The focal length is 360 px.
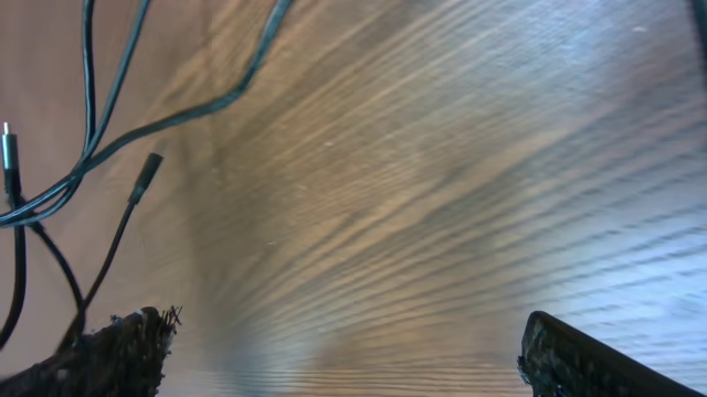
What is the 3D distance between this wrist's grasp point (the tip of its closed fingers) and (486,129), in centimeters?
12.3

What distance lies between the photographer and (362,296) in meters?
0.258

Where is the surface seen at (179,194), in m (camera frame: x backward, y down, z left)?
(-0.354, -0.002, 0.169)

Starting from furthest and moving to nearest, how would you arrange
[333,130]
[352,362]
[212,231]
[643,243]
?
1. [212,231]
2. [352,362]
3. [333,130]
4. [643,243]

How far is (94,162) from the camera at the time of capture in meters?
0.446

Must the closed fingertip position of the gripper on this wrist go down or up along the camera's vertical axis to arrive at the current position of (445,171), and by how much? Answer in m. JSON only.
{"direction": "up", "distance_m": 0.048}

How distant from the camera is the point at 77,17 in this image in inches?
13.80

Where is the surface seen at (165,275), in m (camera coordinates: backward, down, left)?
(-0.439, 0.097, 0.228)

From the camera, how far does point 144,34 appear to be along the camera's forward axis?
0.300 meters

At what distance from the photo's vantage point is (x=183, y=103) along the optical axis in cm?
30.1

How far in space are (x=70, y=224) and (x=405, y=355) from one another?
60.5 centimetres

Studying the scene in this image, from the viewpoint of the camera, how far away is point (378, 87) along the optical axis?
19.7cm

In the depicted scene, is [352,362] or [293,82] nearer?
[293,82]

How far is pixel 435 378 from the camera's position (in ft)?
0.807

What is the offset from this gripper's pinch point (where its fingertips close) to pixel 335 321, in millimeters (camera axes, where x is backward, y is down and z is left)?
(-190, 65, 12)

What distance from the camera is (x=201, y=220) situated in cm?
34.8

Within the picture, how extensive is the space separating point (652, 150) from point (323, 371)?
0.943 feet

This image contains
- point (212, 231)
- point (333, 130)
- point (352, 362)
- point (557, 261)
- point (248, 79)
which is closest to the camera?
point (557, 261)

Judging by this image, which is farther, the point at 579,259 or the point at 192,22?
the point at 192,22

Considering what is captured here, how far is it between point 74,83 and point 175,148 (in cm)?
18.8

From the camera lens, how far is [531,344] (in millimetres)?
92

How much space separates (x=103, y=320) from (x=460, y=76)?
30.49 inches

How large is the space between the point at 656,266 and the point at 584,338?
0.370ft

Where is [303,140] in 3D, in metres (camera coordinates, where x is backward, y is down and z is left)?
(-0.241, -0.038, 0.032)

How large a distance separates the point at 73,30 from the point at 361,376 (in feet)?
1.441

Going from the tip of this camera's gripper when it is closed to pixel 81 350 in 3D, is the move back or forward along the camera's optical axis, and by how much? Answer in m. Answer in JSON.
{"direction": "back", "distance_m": 0.028}

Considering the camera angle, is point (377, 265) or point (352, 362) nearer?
point (377, 265)
